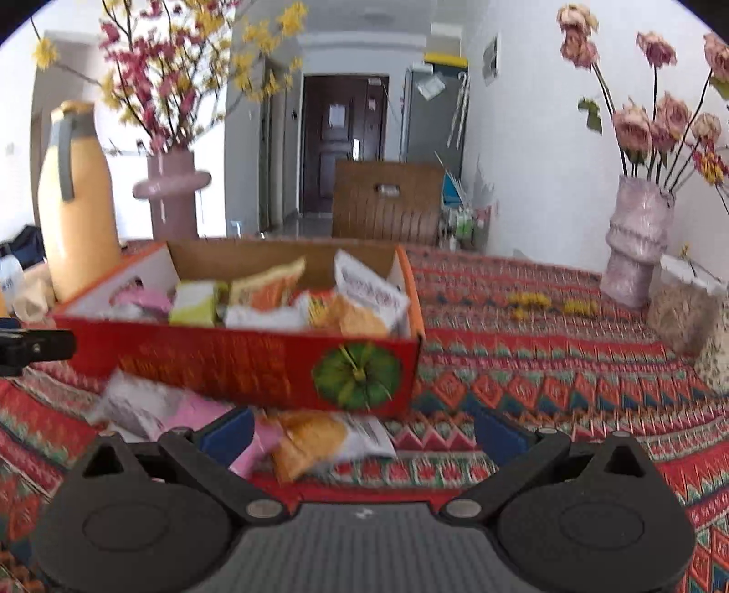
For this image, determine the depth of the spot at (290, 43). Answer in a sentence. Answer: The spot at (290, 43) sits 2.857 m from the camera.
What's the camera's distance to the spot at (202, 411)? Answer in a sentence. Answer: The spot at (202, 411) lies at roughly 0.194 m from the camera.
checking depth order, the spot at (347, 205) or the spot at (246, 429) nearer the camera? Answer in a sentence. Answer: In this photo, of the spot at (347, 205) and the spot at (246, 429), the one closer to the camera is the spot at (246, 429).
